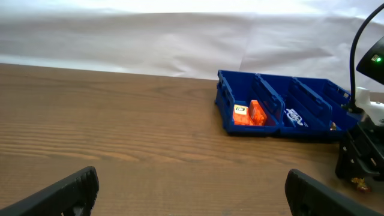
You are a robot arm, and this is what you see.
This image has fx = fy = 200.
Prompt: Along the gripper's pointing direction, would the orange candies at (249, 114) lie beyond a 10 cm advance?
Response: yep

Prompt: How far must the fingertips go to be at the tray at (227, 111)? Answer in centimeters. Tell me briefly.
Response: Around 31.0 cm to the tray at (227, 111).

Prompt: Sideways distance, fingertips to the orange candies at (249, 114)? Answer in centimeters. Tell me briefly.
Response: Close to 11.3 cm right.

